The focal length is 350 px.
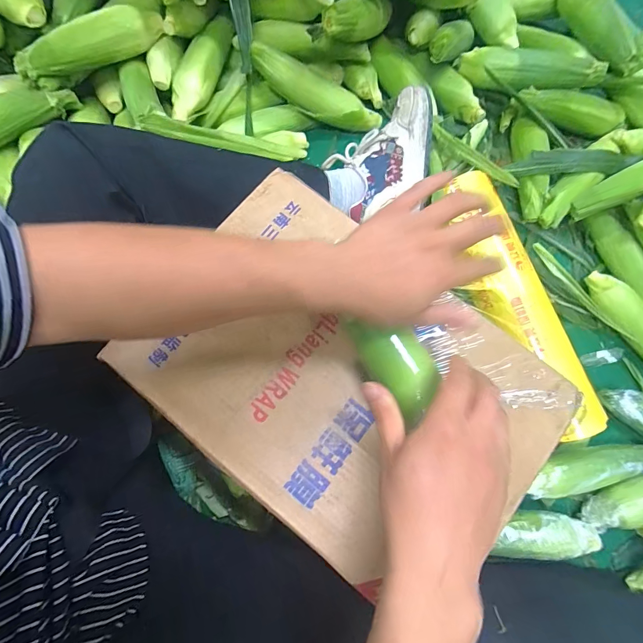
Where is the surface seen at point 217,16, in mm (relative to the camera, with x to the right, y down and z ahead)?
(-179, -524, 599)

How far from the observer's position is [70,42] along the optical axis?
50.2 cm

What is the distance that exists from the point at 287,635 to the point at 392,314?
35.2 centimetres

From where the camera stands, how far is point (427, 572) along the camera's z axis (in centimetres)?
21.2

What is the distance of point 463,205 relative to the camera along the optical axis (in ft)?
0.936

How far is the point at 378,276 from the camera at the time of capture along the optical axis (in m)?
0.280

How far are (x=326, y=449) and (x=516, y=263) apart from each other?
0.391 meters

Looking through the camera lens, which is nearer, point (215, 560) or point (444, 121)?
point (215, 560)

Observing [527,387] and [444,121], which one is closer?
[527,387]

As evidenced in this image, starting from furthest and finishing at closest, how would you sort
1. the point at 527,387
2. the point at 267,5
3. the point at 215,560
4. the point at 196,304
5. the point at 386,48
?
1. the point at 386,48
2. the point at 267,5
3. the point at 215,560
4. the point at 527,387
5. the point at 196,304

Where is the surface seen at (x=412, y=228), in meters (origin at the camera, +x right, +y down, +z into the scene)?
(0.076, -0.077, 0.289)

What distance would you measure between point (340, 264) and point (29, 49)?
60.0cm

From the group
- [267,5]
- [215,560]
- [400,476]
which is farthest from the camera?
[267,5]

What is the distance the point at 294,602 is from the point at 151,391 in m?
0.277

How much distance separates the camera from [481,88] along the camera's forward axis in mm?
631

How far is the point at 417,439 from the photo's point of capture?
0.244 metres

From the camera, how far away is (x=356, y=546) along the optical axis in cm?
32.8

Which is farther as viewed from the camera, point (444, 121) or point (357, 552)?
point (444, 121)

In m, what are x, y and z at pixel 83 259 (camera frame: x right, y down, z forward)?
(-0.159, -0.041, 0.233)

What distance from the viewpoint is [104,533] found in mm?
325

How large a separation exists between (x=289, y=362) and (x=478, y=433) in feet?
0.635

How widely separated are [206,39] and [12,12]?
0.256 m

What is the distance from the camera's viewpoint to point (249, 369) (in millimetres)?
364
